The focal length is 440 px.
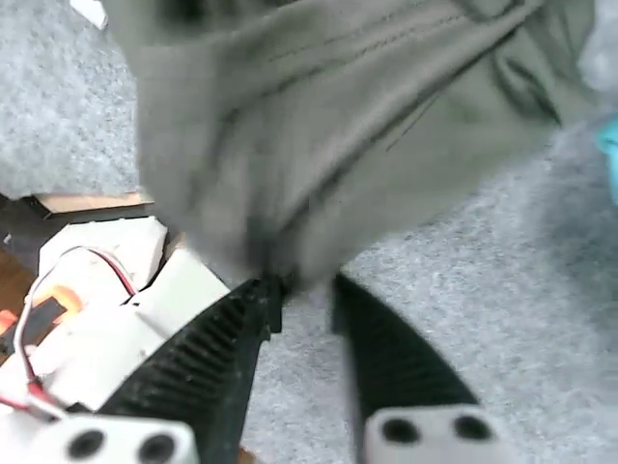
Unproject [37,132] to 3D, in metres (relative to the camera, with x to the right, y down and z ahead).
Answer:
(-0.115, -0.040, 0.190)

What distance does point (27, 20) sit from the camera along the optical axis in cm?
16.7

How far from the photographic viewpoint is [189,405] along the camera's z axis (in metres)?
0.09

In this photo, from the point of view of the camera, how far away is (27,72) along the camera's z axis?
177mm

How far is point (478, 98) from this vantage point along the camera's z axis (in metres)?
0.15

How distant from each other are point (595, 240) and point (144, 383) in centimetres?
18.7

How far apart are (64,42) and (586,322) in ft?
0.85

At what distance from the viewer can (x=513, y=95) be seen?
15.1 centimetres

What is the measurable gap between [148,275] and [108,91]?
0.08 meters

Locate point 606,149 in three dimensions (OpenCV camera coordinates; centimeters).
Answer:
(9.3, -2.4, 13.5)

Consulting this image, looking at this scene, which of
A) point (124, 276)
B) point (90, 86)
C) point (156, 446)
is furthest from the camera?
point (124, 276)

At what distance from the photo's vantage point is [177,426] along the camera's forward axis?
7.6 cm

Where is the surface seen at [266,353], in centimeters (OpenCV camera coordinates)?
(-2.1, 7.0, 24.2)

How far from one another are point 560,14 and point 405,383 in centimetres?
12.7

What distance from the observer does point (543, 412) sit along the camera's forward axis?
0.807 ft

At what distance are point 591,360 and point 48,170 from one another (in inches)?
10.90

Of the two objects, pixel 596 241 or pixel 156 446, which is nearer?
pixel 156 446

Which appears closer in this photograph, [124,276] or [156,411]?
[156,411]

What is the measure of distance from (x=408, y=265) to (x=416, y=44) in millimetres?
99

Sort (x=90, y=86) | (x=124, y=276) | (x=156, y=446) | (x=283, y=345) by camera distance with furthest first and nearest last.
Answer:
(x=283, y=345) → (x=124, y=276) → (x=90, y=86) → (x=156, y=446)

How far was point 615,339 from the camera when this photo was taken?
0.21 m

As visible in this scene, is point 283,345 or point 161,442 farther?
point 283,345

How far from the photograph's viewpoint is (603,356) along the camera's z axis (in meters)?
0.22
